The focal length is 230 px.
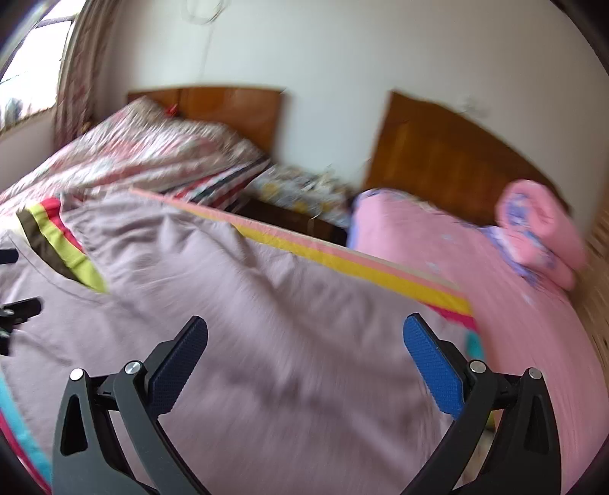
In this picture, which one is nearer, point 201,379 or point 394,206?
point 201,379

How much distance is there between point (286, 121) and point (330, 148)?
0.333 meters

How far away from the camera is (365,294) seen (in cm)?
35.0

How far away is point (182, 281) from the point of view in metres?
0.281

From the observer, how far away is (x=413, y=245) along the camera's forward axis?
0.781 metres

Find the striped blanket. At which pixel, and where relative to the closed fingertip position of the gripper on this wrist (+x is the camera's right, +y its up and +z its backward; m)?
(343, 263), offset (0.064, 0.018, -0.283)

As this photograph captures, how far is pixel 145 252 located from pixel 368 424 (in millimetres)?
384

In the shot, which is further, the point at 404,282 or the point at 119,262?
the point at 404,282

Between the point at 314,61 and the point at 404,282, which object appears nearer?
the point at 404,282

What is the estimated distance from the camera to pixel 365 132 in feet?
4.117

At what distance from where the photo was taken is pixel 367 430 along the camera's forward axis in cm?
17.5

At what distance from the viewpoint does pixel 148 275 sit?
27.2 centimetres

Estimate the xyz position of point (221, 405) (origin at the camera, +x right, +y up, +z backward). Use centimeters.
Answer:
(-7.9, -14.2, -17.5)

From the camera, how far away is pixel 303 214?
1220mm

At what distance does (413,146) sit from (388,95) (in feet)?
1.178

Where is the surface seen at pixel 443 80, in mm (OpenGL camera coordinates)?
(826, 1038, -939)

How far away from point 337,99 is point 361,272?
123.1cm

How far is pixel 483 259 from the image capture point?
839 millimetres
